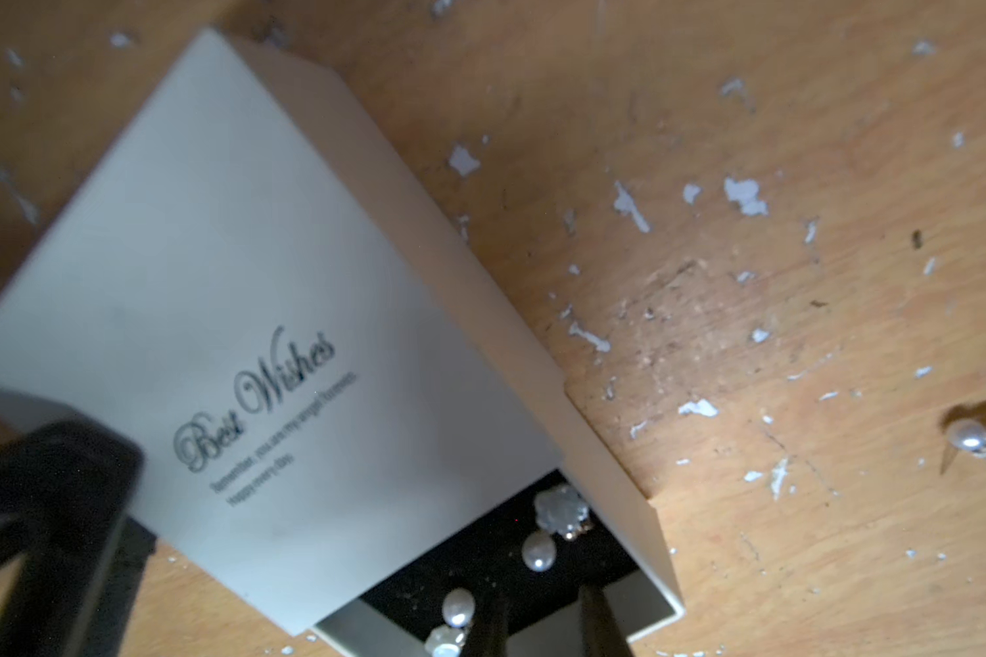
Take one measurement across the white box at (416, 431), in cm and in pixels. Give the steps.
Physical span ≈ 13.4 cm
Endpoints: (84, 184), (671, 621)
Span in pixels = √((671 - 84)² + (621 - 184)²) = 732 px
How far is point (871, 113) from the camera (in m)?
0.09
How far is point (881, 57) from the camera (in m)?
0.09
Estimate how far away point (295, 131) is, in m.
0.06
